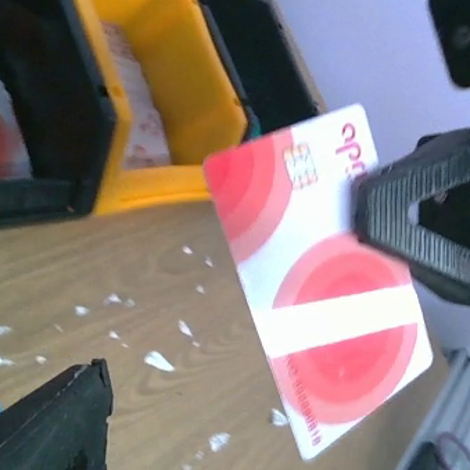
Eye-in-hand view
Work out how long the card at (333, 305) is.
Around 8cm.
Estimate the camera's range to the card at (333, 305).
Around 15cm.
